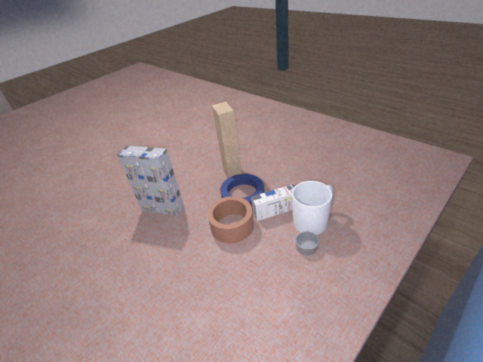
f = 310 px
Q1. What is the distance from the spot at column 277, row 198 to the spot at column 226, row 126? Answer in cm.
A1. ~21.0 centimetres

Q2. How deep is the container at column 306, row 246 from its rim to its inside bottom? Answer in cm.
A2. ~1.7 centimetres

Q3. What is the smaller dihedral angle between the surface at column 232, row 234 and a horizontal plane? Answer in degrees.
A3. ~90°

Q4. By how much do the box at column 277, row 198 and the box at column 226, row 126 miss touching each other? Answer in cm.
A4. ~13.6 centimetres

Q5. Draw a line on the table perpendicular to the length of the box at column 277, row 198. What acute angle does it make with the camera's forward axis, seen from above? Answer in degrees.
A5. ~18°

